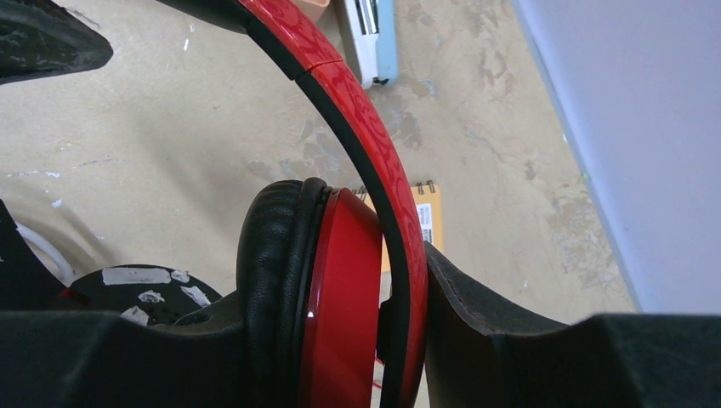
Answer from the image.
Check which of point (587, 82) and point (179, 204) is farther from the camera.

Point (587, 82) is the farther one.

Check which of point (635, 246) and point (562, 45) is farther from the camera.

Point (635, 246) is the farther one.

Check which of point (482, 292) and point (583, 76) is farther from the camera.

Point (583, 76) is the farther one.

